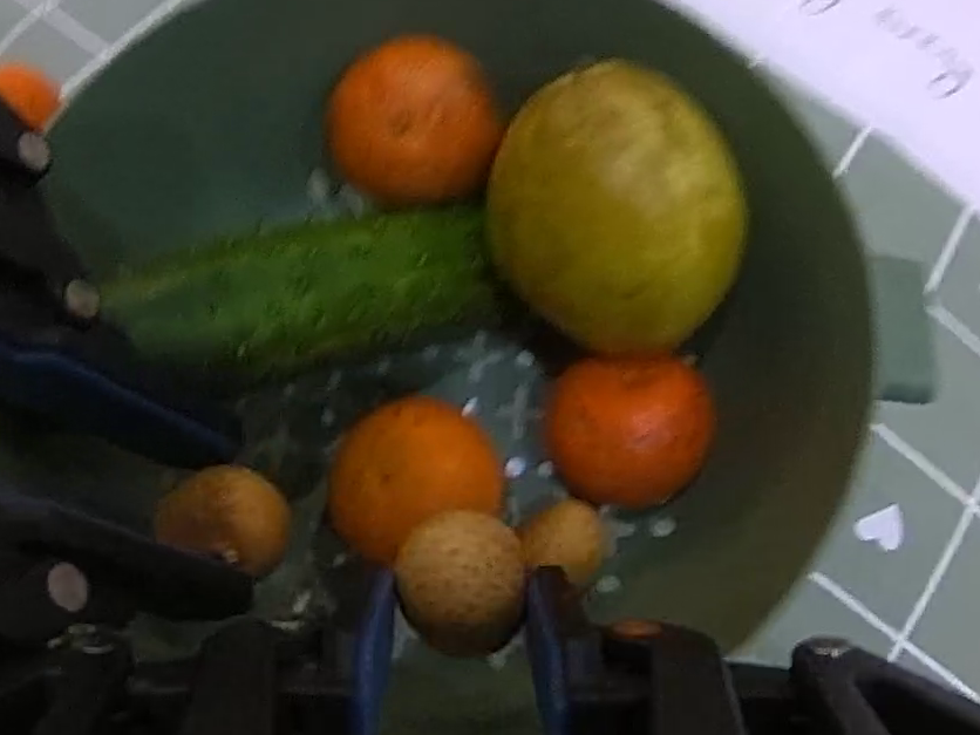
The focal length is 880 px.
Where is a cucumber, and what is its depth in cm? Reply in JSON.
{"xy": [270, 305], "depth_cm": 19.0}
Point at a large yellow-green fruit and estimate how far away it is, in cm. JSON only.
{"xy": [614, 183], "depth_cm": 18.0}
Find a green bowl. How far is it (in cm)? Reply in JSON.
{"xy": [197, 136], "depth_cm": 22.4}
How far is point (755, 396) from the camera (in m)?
0.204
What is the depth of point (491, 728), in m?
0.161
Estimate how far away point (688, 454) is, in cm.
21.0
